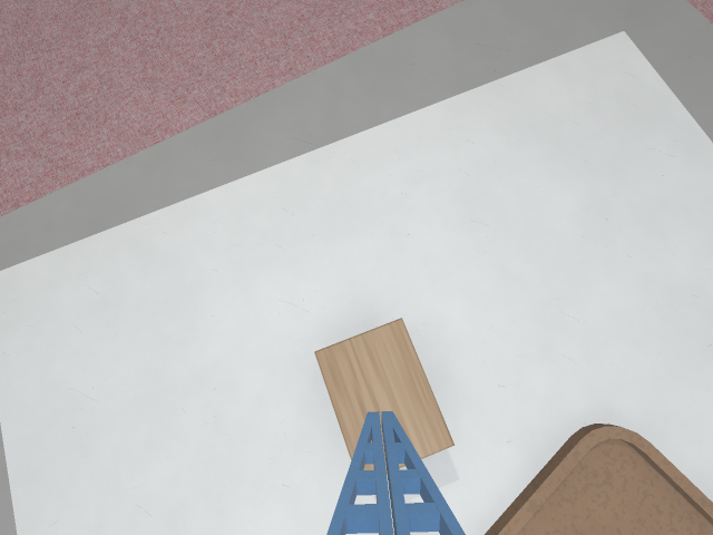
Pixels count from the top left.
Q: Which is at less depth: the block at (382, 385) or point (540, 222)?
A: The block at (382, 385).
Q: What's the distance to point (591, 348) from the camera position? A rough figure will do.
A: Point (591, 348) sits about 10 in away.
Q: Depth estimate for point (360, 236), please. A rough figure will do.
A: I'd say 11 in.
Q: distance point (591, 348) and the block at (382, 385)
A rough figure will do.
A: It's about 6 in.
